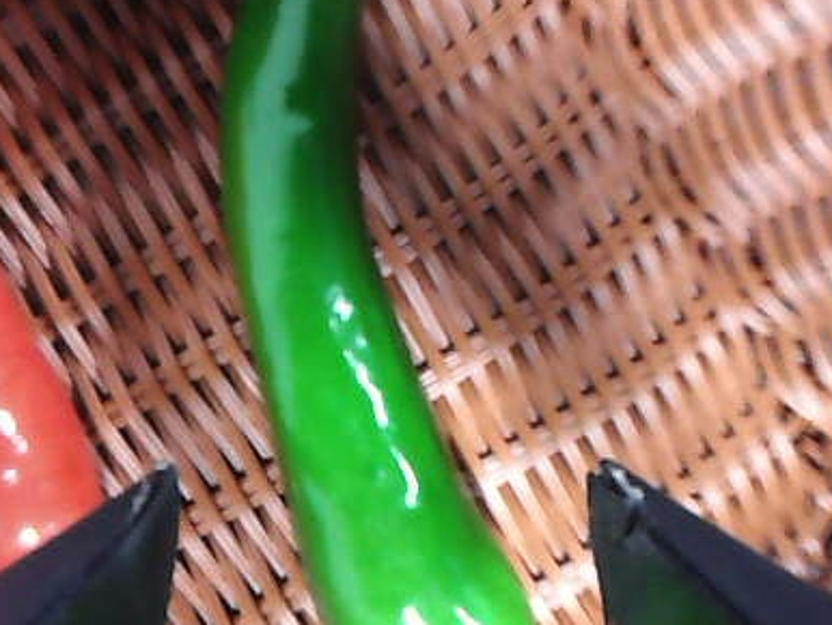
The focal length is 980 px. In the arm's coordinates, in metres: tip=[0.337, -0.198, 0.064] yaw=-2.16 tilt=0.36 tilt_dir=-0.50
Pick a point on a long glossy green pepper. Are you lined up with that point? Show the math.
Long glossy green pepper: pixel (339, 360)
Where the gripper would land: (389, 478)
Gap right in the picture ≈ -0.007 m
Gap up in the picture ≈ 0.018 m
Picture right, in the arm's axes = (cos(yaw), sin(yaw)) = (cos(-2.16), sin(-2.16)) = (-0.556, -0.831)
Picture up, in the arm's axes = (-sin(yaw), cos(yaw)) = (0.831, -0.556)
Move = gap right · picture right + gap up · picture up = -0.007 · (-0.556, -0.831) + 0.018 · (0.831, -0.556) = (0.019, -0.004) m
New position = tip + move = (0.337, -0.198) + (0.019, -0.004) = (0.356, -0.202) m
Length of the move = √(0.019² + (-0.004)²) = 0.019 m
Lined up (within 0.02 m)? 0.019 < 0.02, so yes
